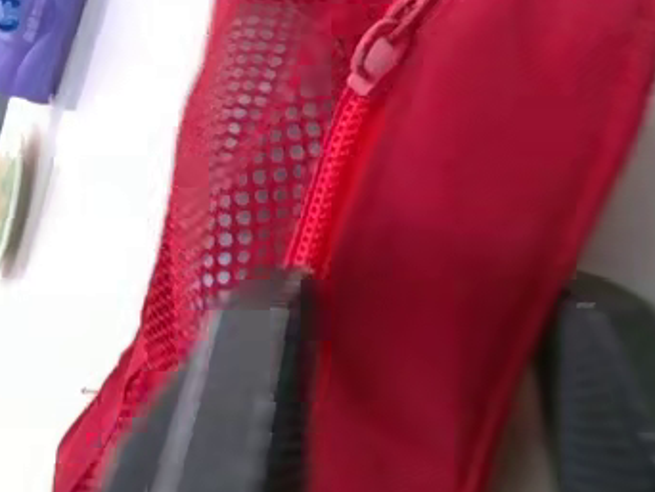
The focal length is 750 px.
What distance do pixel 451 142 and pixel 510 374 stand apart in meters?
0.030

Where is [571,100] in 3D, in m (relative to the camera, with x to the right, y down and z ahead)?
(0.029, -0.017, 0.088)

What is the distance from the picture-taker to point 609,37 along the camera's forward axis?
0.088 metres

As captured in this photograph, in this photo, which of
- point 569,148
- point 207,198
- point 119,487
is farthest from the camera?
point 207,198

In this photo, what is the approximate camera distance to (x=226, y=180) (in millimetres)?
144

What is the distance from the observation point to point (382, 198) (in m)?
0.097

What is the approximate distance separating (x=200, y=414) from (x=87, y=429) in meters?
0.180

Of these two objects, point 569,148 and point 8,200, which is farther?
point 8,200

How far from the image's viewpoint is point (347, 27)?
0.469 ft

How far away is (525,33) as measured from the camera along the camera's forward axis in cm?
9.2

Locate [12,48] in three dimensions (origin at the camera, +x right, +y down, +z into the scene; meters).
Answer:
(-0.208, -0.130, 0.489)

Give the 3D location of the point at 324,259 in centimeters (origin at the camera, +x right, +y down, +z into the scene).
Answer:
(0.0, 0.2, 10.1)

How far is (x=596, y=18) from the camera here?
0.089m

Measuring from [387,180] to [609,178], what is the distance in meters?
0.027

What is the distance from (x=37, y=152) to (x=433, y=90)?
0.494m

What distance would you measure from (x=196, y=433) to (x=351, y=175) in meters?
0.050

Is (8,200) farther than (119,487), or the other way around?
(8,200)

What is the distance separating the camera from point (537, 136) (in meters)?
0.089

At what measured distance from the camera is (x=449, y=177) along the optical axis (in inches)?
3.67

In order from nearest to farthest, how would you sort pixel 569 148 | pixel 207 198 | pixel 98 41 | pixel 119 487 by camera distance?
pixel 119 487, pixel 569 148, pixel 207 198, pixel 98 41

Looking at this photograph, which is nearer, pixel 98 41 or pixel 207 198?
pixel 207 198

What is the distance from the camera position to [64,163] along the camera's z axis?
440 mm
